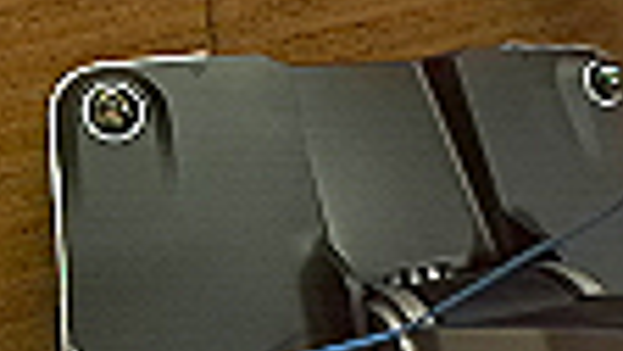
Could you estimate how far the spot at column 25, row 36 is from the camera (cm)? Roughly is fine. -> About 54 centimetres
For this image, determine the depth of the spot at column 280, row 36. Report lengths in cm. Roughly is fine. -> About 72 centimetres
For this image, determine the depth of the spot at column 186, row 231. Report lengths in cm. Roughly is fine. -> About 42 centimetres
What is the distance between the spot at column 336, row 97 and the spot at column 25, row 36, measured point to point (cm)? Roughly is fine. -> About 36 centimetres
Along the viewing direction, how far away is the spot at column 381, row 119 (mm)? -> About 553 millimetres
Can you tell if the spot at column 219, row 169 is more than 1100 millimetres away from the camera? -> No
